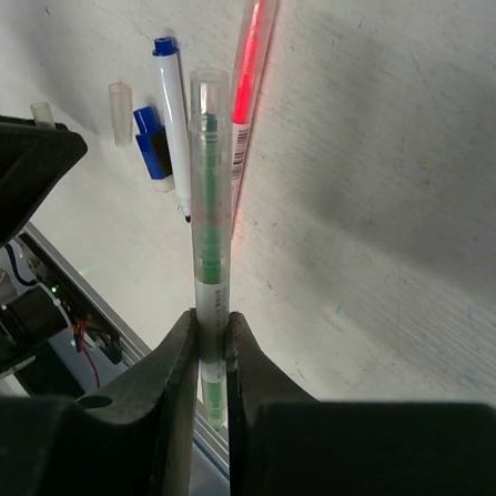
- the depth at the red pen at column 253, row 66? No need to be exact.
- about 6 inches
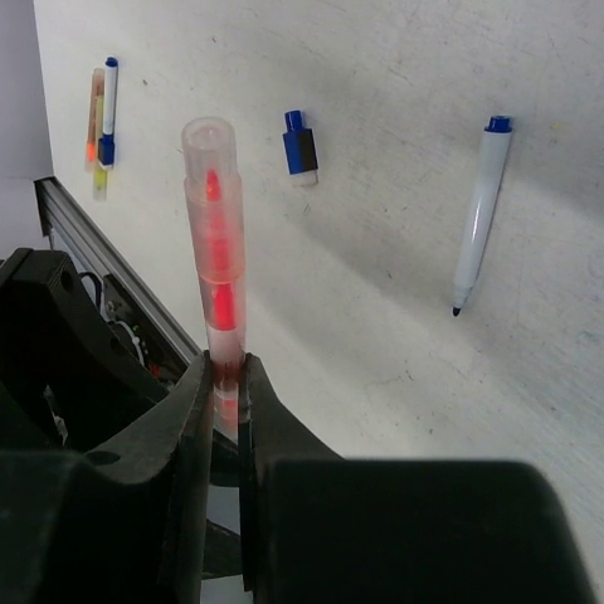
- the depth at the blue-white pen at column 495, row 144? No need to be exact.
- about 8 inches
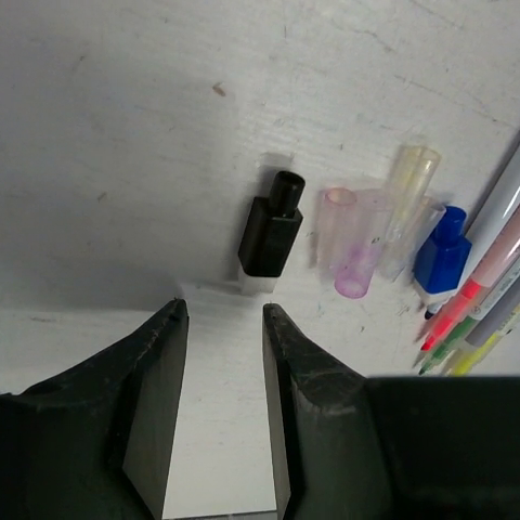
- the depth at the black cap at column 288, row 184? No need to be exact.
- about 5 inches
